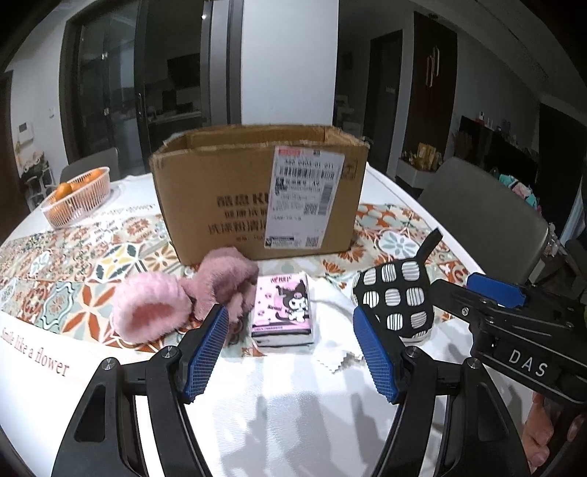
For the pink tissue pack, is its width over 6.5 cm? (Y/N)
N.
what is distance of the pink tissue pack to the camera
18.8 cm.
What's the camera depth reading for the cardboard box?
20.5 cm.
